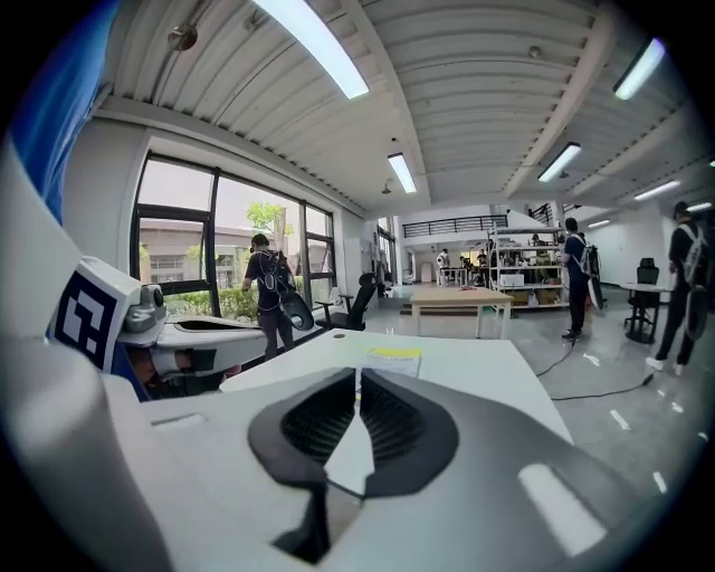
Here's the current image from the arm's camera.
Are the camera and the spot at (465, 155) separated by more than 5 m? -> no
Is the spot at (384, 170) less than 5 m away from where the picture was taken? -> yes
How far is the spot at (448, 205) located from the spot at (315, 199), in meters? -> 3.31
